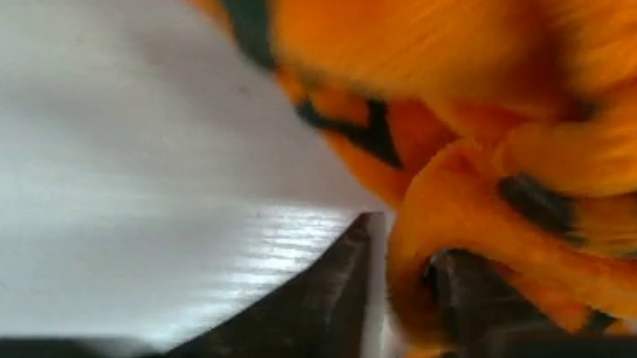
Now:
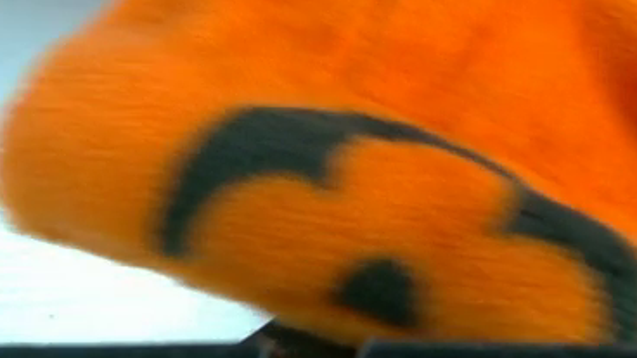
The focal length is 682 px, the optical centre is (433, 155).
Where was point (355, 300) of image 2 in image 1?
on the gripper
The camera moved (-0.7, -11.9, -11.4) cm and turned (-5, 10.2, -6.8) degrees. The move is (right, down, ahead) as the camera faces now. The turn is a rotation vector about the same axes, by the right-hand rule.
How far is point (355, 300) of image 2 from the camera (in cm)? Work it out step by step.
Match in image 1: it moves with the camera, so can't triangulate
Depth ≈ 9.6 cm
